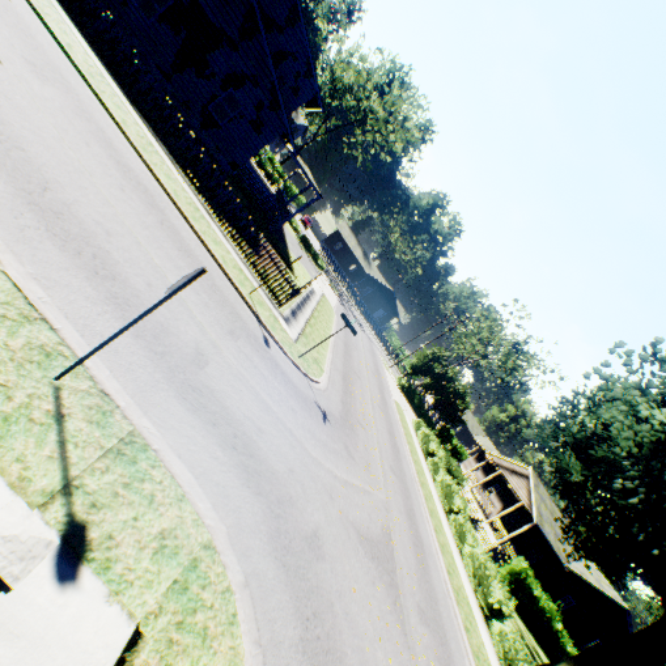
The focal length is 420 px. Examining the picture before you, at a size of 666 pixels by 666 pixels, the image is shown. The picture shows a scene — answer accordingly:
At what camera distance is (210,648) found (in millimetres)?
4673

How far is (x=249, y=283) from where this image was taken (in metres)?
16.0

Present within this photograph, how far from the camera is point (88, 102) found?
12410 mm

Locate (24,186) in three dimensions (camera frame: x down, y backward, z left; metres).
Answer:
(-2.43, -7.11, 5.17)

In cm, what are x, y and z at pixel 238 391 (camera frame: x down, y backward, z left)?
(138, -968, 220)

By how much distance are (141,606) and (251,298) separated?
11.5m

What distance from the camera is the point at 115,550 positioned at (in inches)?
173

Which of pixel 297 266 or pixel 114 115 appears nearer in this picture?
pixel 114 115

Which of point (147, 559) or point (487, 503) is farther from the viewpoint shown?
point (487, 503)

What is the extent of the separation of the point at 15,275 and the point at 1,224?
44.7 inches

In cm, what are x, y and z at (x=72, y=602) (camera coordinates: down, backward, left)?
(244, -370, 236)

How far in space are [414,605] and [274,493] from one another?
650 cm

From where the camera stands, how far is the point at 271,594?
6.32m

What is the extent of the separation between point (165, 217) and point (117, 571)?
10.3 meters

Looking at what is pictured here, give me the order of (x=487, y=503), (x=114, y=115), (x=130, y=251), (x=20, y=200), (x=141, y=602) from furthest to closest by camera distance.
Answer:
(x=487, y=503) → (x=114, y=115) → (x=130, y=251) → (x=20, y=200) → (x=141, y=602)

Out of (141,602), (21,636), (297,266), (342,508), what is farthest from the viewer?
(297,266)

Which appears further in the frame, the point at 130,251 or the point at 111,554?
the point at 130,251

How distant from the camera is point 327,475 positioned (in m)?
11.5

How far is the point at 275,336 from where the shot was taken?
48.6 ft

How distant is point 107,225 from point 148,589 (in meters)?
7.24

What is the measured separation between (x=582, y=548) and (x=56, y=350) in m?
28.2

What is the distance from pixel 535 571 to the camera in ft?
108

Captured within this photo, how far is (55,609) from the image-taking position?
11.7 ft
